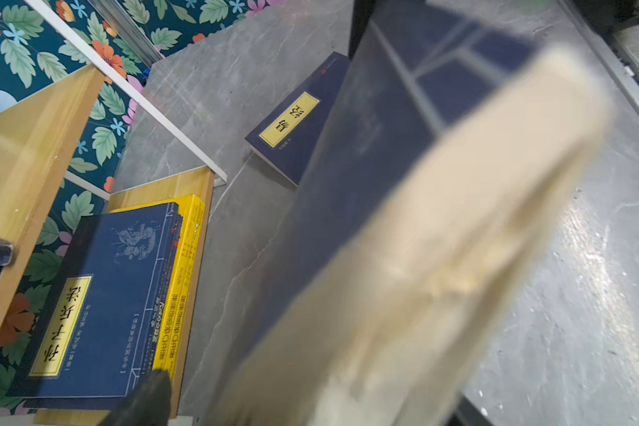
Q1. If the image centre were the origin and the x-axis pointed left, would the navy book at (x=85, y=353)'s x value be negative or positive?
A: positive B: negative
A1. A

Q2. If the navy book had to be moved to sit on the centre marker, should it go right or left?
A: right B: left
A2. A

